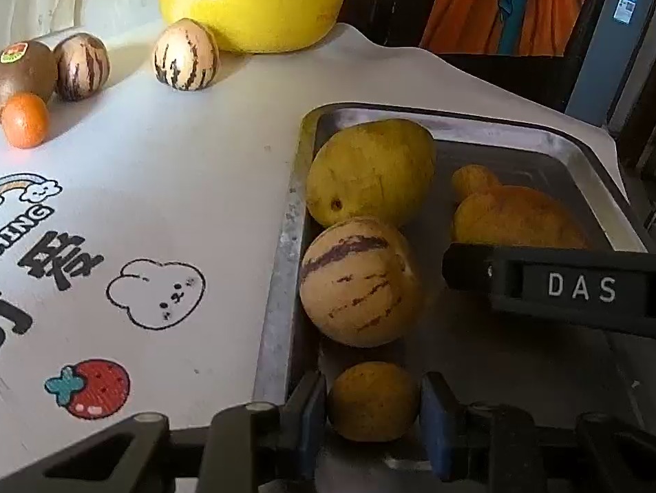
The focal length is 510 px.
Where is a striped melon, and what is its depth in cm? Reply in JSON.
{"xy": [357, 280], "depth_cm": 17.1}
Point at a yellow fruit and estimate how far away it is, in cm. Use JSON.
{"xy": [376, 168], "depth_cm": 21.9}
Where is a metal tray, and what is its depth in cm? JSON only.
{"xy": [559, 374], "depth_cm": 20.1}
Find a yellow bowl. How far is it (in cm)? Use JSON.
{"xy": [257, 0], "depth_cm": 35.9}
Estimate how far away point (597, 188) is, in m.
0.310
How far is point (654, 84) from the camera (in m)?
1.986
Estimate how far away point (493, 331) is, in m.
0.214
